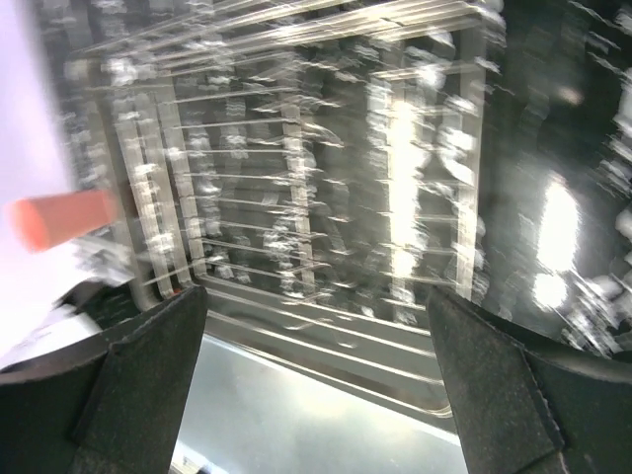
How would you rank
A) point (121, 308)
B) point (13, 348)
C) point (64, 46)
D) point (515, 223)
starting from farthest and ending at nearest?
1. point (64, 46)
2. point (121, 308)
3. point (13, 348)
4. point (515, 223)

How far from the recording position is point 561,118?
0.284m

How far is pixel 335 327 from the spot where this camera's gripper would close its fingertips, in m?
0.340

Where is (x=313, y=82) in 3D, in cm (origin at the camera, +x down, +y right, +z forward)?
(-15.9, -0.6, 38.6)

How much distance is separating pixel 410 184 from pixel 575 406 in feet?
1.035

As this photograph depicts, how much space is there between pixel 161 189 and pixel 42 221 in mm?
181

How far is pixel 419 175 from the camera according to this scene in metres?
0.358

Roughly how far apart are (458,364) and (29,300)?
0.905 m

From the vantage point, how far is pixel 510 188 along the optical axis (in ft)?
1.045

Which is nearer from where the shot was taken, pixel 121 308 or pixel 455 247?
pixel 455 247

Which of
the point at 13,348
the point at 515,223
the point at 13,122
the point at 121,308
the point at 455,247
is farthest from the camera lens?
the point at 13,122

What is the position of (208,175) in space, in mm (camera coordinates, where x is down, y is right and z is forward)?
(-88, -148, 515)

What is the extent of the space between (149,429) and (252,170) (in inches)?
15.57

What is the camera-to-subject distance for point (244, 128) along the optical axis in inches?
17.89

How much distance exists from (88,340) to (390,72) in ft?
1.071

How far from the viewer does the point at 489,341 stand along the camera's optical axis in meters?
0.094

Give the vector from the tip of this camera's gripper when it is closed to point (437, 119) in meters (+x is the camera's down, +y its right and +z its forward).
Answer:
(-0.124, 0.104, 0.183)

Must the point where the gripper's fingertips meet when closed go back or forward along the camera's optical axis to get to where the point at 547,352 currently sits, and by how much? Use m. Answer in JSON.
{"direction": "back", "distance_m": 0.068}

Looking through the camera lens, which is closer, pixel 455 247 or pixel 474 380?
pixel 474 380

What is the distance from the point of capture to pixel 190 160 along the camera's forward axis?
1.722 feet

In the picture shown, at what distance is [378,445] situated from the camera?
0.505 meters

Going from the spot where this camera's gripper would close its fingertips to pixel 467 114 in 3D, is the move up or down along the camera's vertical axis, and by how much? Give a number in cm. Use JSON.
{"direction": "up", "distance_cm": 12.5}

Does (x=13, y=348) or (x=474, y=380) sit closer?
(x=474, y=380)

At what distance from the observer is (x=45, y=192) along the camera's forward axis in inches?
29.74

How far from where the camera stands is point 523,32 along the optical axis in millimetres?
279

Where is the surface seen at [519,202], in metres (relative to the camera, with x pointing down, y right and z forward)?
(-0.032, 0.165, 0.318)

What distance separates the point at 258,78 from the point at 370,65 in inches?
5.33
